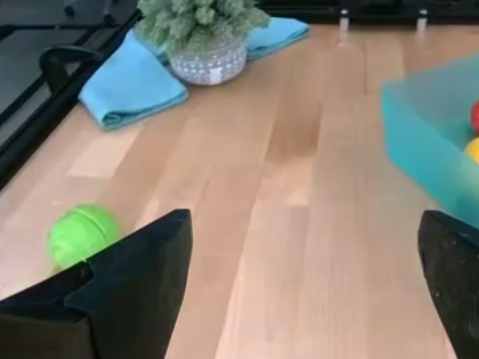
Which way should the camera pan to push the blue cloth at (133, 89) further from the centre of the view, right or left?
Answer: right
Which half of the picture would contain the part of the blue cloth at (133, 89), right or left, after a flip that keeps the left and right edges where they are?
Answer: left
